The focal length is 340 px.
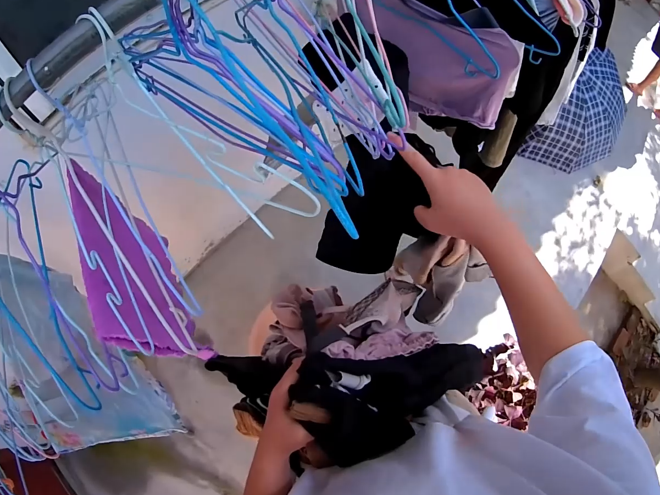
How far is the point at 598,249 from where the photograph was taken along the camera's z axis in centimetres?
133.5

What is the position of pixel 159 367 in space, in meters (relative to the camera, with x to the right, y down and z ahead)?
(-0.750, 0.528, 1.290)

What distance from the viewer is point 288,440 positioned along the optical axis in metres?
0.327

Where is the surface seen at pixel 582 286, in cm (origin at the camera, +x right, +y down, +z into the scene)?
(123.2, 19.0, 130.3)

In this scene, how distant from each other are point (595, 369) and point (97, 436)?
0.627 m

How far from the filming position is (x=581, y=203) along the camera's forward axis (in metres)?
1.408

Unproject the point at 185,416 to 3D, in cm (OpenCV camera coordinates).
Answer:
(-60.9, 71.3, 121.2)

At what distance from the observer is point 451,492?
20.7cm

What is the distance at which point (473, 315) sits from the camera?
4.247ft

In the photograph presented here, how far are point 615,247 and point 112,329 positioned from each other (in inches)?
93.61

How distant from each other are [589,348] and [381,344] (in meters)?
0.276

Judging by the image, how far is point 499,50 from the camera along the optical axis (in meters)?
0.383

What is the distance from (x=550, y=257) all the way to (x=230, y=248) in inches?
58.20

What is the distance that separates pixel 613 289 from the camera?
1637 millimetres

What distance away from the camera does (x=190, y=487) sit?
3.428ft

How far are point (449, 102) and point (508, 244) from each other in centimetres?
33.8

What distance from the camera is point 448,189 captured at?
1.136 feet
